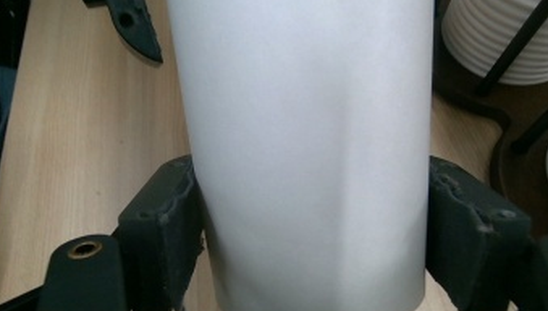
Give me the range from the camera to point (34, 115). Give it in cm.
Around 23 centimeters.
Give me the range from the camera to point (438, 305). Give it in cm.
Around 16 centimeters.
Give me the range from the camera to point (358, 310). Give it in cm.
Around 8 centimeters.
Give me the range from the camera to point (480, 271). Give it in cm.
Around 7 centimeters.
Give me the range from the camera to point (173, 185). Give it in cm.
Around 8 centimeters.
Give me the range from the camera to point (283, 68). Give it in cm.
Around 6 centimeters.
